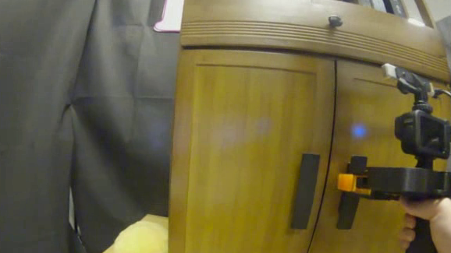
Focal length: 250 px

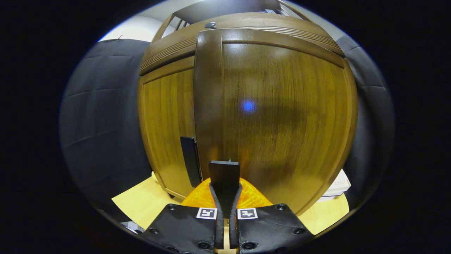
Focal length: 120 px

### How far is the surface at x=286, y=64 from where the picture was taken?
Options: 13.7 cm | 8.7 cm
8.7 cm

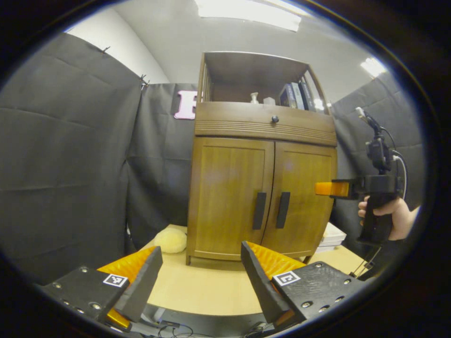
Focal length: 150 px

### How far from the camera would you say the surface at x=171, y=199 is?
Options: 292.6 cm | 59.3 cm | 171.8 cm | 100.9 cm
100.9 cm

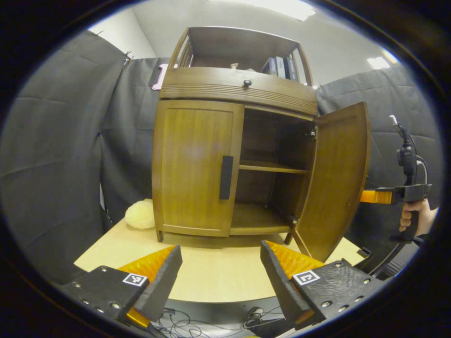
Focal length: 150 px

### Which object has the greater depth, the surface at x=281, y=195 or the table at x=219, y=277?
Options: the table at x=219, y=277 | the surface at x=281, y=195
the surface at x=281, y=195

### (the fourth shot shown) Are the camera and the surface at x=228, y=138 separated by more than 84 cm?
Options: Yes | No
No

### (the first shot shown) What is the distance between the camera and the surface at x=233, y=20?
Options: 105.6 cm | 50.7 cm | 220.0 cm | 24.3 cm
50.7 cm

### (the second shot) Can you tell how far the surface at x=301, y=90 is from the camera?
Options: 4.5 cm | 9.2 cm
9.2 cm

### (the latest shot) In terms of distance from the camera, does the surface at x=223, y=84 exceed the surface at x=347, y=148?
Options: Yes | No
Yes

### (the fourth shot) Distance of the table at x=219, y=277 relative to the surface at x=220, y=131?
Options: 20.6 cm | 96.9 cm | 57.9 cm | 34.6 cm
57.9 cm

